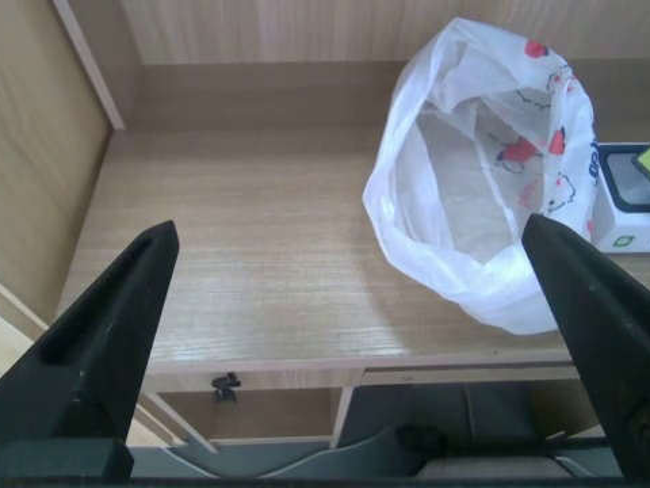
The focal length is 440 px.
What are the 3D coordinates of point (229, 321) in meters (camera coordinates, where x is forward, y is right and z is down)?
(0.438, -0.096, 0.079)

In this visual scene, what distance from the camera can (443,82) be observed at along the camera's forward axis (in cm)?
56.8

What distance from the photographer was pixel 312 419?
97.3 cm

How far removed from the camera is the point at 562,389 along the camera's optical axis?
3.269 feet

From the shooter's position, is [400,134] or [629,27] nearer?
[400,134]

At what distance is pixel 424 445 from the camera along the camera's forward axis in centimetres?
106.1

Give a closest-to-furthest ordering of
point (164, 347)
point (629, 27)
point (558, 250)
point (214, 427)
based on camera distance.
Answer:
point (558, 250) → point (164, 347) → point (629, 27) → point (214, 427)

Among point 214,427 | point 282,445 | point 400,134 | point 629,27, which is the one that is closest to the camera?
point 400,134

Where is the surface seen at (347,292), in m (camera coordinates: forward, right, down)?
(0.467, 0.023, 0.052)

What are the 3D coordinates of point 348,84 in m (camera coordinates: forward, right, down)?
(0.668, 0.035, -0.238)

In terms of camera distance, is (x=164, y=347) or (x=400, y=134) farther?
(x=400, y=134)

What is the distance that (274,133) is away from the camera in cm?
60.0

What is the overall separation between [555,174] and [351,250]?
0.741 ft

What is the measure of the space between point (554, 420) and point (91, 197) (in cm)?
106.7

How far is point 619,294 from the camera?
9.9 cm

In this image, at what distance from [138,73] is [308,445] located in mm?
871

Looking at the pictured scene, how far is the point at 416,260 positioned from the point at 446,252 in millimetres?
30

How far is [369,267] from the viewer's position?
0.487m

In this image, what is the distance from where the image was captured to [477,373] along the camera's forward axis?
0.503m

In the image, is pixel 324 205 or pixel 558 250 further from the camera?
pixel 324 205

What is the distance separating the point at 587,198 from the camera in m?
0.423

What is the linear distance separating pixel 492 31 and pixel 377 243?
0.272 metres

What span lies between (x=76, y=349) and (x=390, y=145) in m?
0.435
